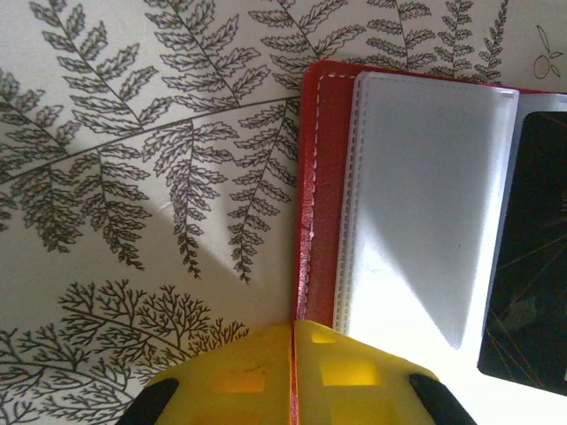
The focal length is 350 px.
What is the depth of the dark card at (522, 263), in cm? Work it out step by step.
Actual size ≈ 7.9 cm
Edge pixels: (522, 129), (522, 383)
Size in pixels = 383 - 129 = 254 px
Distance from the camera = focal length * actual size / size in pixels = 350 * 7.9 / 254 = 10.9 cm
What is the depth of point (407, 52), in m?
0.095
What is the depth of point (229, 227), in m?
0.083
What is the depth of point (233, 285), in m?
0.086
